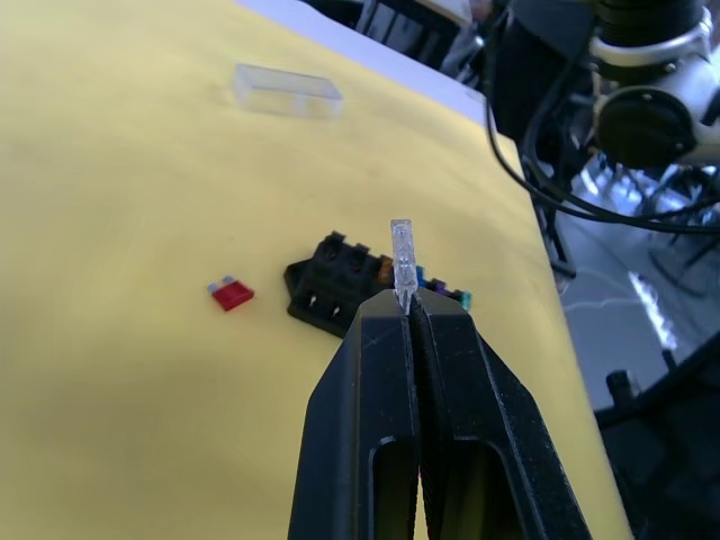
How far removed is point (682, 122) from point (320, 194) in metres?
0.247

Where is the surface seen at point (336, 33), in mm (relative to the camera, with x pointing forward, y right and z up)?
(671, -29, 351)

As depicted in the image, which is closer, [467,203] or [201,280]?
[201,280]

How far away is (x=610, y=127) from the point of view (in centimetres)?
30.9

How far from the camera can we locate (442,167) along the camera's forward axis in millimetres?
444

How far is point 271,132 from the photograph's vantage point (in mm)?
365

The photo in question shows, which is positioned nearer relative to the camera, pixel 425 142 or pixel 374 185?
pixel 374 185

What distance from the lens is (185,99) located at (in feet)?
1.145

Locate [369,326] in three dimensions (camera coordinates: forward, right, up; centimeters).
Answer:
(7.4, 0.2, -1.0)

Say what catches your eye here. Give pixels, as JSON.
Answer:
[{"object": "clear cover", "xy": [286, 90]}]

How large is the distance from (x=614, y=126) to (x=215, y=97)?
0.308 m

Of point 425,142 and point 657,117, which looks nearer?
point 657,117

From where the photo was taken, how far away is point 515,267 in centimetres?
36.2

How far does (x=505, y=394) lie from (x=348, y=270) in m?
0.167

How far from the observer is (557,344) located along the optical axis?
0.311 meters

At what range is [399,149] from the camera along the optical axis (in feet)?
1.424

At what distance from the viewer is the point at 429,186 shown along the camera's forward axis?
1.320ft

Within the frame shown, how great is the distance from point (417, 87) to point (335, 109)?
245 mm
